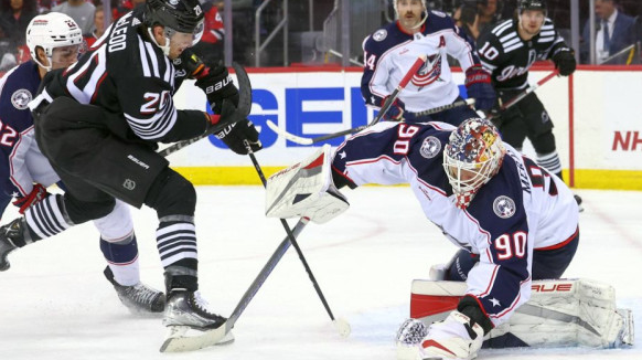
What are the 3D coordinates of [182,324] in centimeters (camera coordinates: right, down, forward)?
(-37, 39, 695)

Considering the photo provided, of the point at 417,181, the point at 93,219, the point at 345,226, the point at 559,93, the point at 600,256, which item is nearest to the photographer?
the point at 417,181

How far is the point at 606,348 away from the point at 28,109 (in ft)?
7.38

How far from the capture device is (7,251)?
9.00 metres

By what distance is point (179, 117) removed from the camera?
7.29m

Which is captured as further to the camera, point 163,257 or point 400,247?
point 400,247

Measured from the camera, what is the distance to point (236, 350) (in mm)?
6995

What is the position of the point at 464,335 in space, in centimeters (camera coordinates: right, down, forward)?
(35, 38, 634)

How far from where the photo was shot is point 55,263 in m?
10.4

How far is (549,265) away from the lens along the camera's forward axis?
23.2 feet

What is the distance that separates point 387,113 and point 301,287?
3696 mm

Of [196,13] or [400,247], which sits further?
[400,247]

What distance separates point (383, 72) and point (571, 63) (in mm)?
1262

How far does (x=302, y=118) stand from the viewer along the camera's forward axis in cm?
1593

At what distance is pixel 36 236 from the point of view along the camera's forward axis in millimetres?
8542

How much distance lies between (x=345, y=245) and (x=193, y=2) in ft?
13.8

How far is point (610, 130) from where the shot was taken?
50.0ft

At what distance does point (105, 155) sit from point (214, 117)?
1.86 ft

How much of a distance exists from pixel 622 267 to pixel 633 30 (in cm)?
588

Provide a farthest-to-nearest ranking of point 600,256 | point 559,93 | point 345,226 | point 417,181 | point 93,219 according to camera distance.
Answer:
point 559,93
point 345,226
point 600,256
point 93,219
point 417,181

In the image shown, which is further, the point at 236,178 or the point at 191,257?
the point at 236,178

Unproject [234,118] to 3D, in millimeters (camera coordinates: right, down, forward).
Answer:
(-253, -179, 7595)

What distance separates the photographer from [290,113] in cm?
1595
